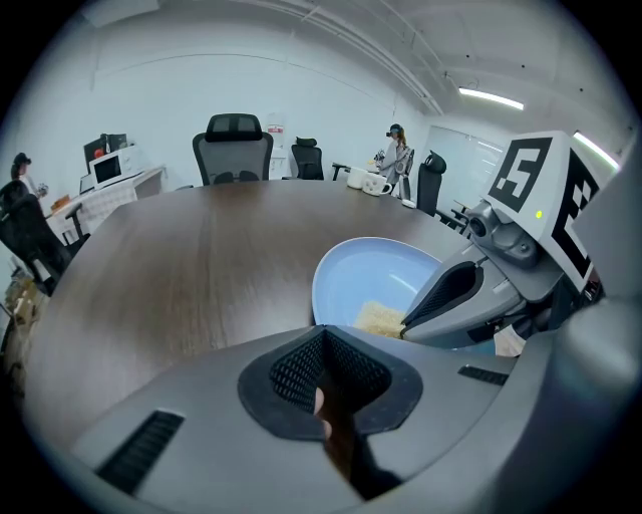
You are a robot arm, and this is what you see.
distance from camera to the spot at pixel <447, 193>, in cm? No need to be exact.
Close to 348 cm.
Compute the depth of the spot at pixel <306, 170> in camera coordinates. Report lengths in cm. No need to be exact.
216 cm or so.
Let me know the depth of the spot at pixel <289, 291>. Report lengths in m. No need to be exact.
The spot at pixel <289, 291> sits about 0.18 m away.
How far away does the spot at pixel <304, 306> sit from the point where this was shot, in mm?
Estimated at 167 mm.
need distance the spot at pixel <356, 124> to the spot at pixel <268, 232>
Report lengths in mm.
Roughly 3606 mm.
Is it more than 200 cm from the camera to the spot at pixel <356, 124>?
yes
